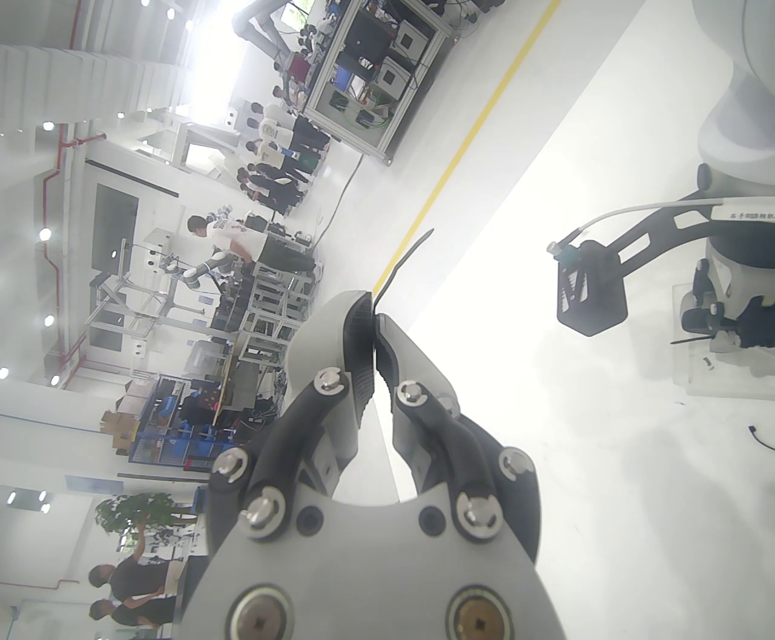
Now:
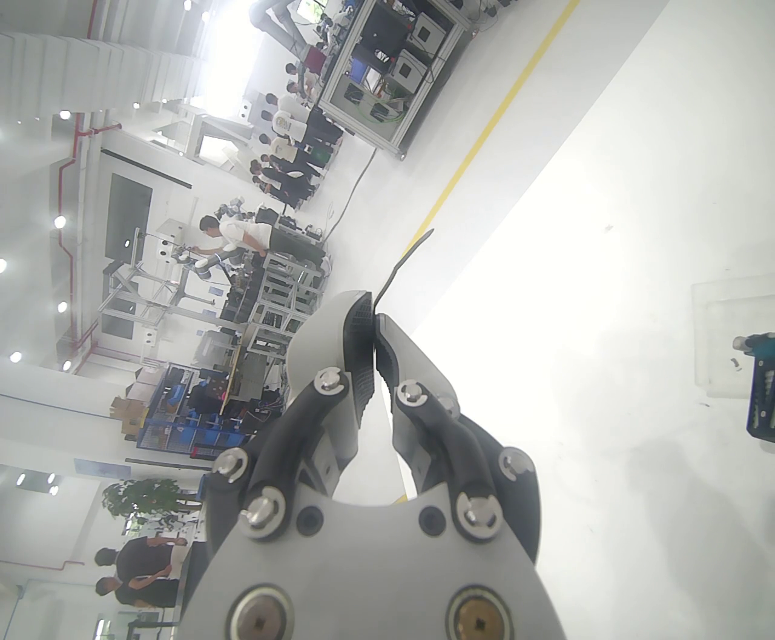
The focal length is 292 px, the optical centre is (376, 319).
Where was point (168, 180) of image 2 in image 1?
[155, 190]
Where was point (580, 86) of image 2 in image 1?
[559, 90]
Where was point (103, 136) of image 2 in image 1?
[87, 147]
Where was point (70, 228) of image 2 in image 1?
[55, 240]
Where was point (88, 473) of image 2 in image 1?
[79, 489]
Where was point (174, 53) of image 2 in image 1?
[158, 62]
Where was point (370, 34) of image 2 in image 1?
[353, 41]
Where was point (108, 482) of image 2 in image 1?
[100, 498]
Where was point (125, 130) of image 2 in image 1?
[110, 139]
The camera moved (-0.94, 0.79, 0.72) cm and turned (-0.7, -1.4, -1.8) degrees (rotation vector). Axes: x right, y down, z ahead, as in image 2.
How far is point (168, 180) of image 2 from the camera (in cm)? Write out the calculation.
In image 1: (155, 190)
Lens distortion: too large to triangulate
Depth ~ 541.1 cm
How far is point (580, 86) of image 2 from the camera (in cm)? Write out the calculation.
In image 1: (559, 90)
Lens distortion: too large to triangulate
Depth ~ 129.0 cm
